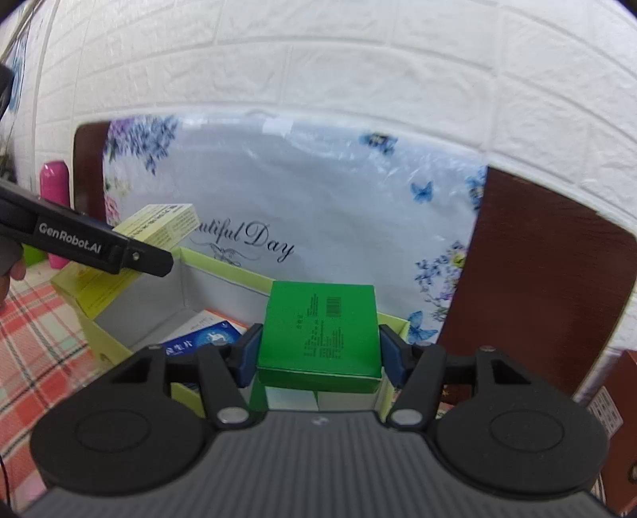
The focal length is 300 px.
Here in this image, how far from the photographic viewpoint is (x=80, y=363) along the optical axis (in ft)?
0.770

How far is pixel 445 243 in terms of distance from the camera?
0.234m

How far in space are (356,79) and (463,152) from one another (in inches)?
4.54

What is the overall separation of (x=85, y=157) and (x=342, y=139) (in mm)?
452

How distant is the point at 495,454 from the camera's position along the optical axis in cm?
4.0

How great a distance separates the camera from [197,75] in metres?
0.278

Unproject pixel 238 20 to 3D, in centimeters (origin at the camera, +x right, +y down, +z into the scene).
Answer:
(-9.1, -26.6, 24.1)

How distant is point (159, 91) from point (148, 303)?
0.895ft

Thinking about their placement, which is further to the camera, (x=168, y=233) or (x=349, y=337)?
(x=168, y=233)

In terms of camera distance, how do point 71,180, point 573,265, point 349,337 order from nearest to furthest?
point 349,337, point 573,265, point 71,180

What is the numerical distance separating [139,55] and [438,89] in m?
0.403

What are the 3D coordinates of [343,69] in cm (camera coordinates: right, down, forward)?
(2.2, -17.5, 23.2)

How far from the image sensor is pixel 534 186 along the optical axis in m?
0.193

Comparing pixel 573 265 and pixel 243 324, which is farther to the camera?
pixel 243 324

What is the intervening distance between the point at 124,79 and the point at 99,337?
37.8cm

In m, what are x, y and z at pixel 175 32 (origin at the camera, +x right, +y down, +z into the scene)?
(-0.189, -0.296, 0.266)

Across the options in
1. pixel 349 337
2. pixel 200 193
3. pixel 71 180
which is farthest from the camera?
pixel 71 180

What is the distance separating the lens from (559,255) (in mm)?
199

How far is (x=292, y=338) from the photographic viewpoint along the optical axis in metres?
0.128

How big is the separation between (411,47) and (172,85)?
0.931ft

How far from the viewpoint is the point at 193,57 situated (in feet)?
0.892

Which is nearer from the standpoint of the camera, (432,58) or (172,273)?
(432,58)

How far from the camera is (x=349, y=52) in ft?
0.736
